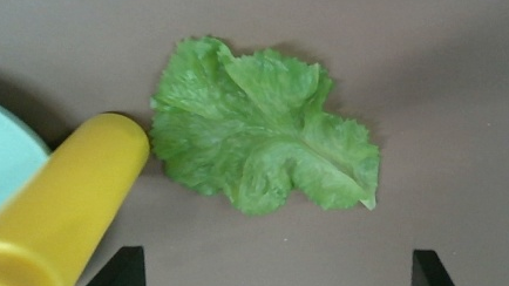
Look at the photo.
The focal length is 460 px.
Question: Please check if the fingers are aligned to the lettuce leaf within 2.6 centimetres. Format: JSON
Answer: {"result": false}

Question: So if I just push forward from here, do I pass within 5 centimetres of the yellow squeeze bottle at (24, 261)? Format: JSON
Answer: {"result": false}

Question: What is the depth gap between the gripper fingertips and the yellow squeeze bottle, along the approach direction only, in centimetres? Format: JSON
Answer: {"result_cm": 0.6}

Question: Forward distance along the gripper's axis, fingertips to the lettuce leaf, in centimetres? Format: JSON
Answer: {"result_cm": 13.8}

